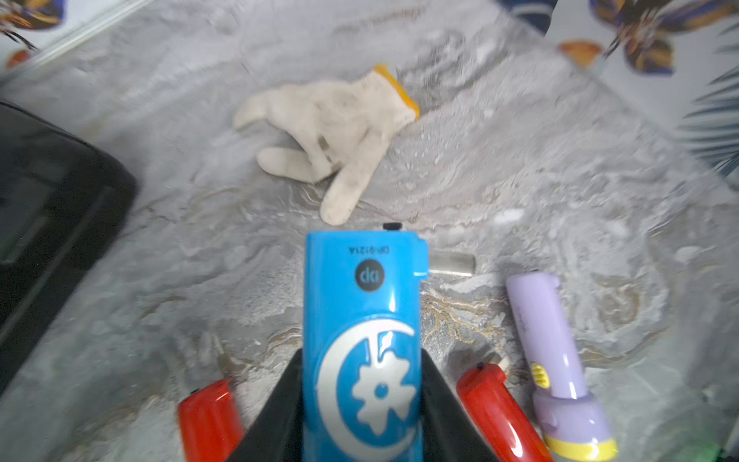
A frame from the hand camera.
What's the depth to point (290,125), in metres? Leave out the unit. 0.240
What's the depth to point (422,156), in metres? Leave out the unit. 0.268
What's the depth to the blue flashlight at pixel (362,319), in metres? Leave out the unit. 0.064
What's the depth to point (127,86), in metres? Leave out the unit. 0.272
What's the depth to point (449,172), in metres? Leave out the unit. 0.265
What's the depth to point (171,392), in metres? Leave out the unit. 0.209
